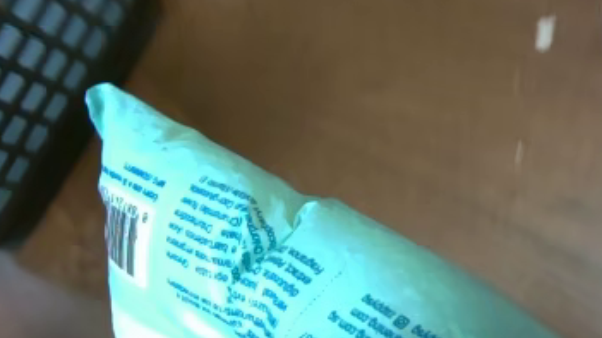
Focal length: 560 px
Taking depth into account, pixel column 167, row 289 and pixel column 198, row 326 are 0.3 in apart.
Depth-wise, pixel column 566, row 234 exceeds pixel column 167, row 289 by 8.7 in.
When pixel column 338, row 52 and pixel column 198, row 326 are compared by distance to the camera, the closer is pixel column 198, row 326.
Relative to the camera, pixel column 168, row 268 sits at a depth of 3.8 in.
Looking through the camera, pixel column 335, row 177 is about 16.9 in away.
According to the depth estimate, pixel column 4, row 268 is 25.1 in from the camera.
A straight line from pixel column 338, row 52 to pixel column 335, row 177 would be 4.3 in long.
